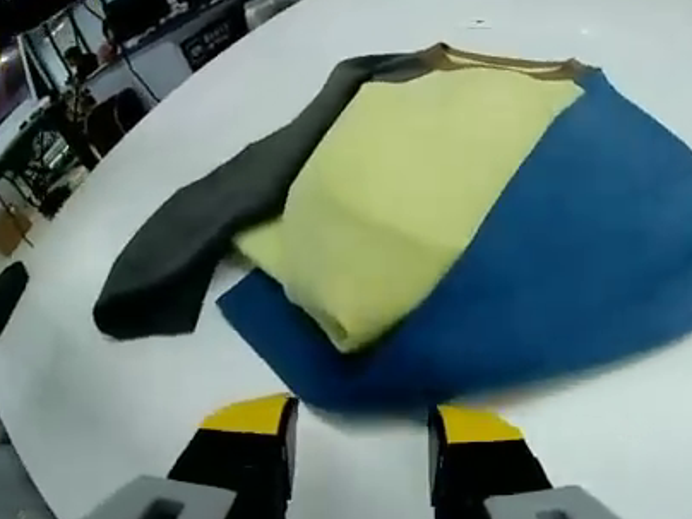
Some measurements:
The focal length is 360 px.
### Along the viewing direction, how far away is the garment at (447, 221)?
12.0 centimeters or so.

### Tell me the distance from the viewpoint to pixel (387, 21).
Pixel (387, 21) sits about 42.8 centimeters away.

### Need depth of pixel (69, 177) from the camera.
It's 293.9 centimeters away.

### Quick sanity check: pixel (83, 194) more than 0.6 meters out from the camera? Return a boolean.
False

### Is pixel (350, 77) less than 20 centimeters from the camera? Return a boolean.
False

